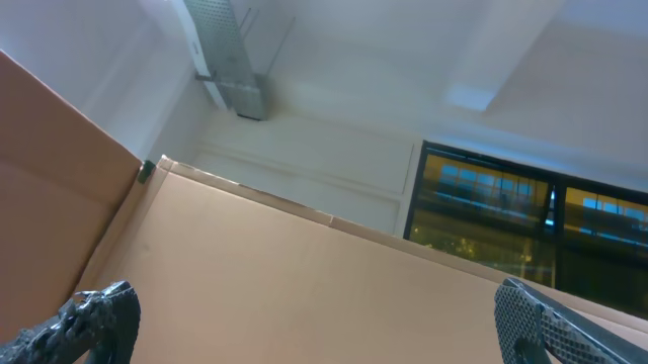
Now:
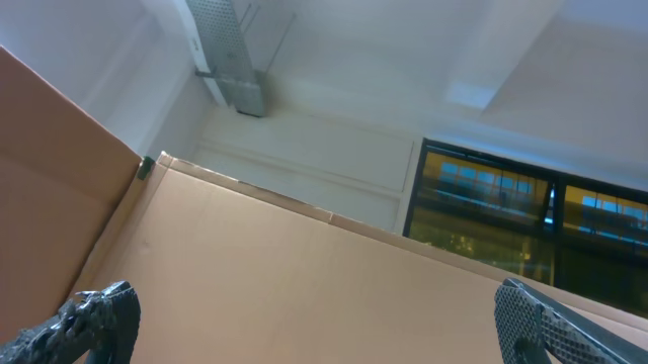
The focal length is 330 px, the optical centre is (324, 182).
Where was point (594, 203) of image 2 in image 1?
[595, 205]
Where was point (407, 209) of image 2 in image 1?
[407, 212]
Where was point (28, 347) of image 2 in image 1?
on the gripper
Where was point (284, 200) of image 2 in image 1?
[284, 203]
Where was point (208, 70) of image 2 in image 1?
[208, 74]
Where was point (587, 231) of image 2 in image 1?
[588, 232]
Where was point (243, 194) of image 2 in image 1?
[243, 197]
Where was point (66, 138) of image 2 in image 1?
[67, 142]
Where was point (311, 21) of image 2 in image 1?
[310, 25]
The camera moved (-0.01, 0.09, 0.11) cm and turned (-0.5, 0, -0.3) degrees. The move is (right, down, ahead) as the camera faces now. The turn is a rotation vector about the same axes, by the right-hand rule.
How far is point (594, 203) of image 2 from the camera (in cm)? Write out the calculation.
Same point in image 1: (595, 205)
Lens distortion: small
Without the rotation = (595, 205) rotated by (0.5, 0, 0.3) degrees = (595, 204)
Parallax in x = 595 - 594 = 1 px, too small to triangulate
Depth ~ 258.0 cm
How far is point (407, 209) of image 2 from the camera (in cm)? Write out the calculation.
Same point in image 1: (407, 212)
Lens distortion: small
Without the rotation = (407, 212) rotated by (0.5, 0, 0.3) degrees = (407, 210)
Parallax in y = 210 - 209 = 1 px, too small to triangulate
Depth ~ 268.6 cm
